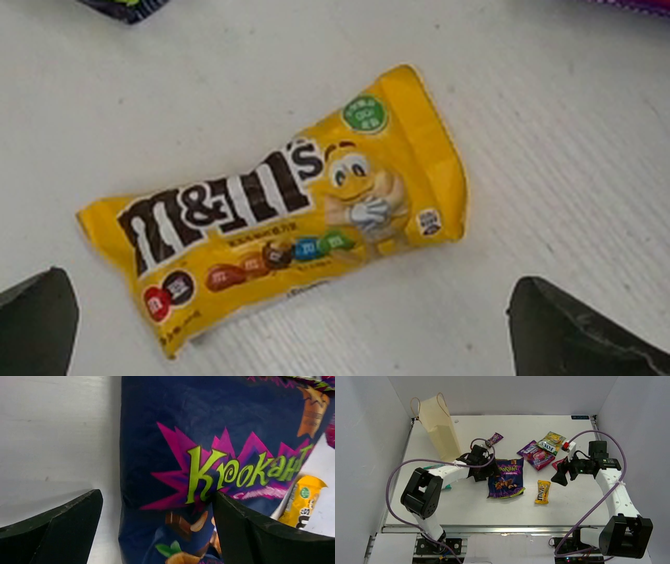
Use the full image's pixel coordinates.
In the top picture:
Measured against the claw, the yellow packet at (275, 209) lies left.
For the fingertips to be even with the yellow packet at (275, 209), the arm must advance 0.09 metres.
